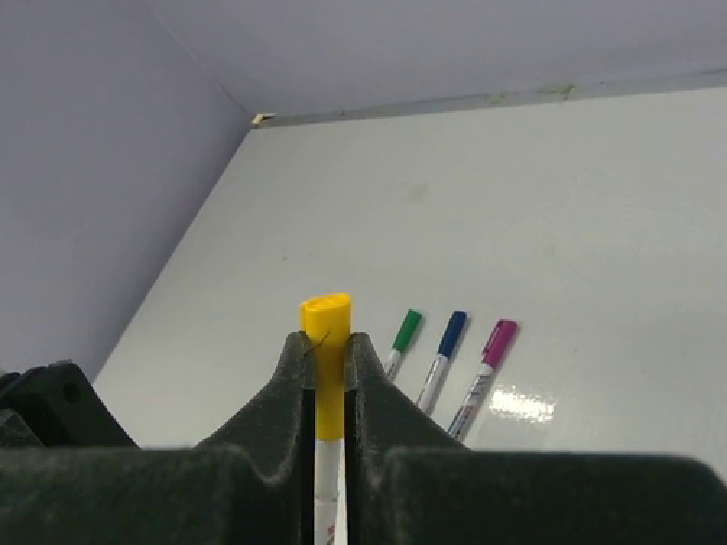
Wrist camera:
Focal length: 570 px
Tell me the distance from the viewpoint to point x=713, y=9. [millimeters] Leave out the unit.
467
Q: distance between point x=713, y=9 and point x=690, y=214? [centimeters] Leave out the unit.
17.4
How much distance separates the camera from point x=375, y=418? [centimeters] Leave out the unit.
8.9
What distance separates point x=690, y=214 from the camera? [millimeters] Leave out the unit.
433
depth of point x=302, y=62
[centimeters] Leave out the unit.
74.6
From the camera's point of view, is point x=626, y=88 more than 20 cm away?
yes
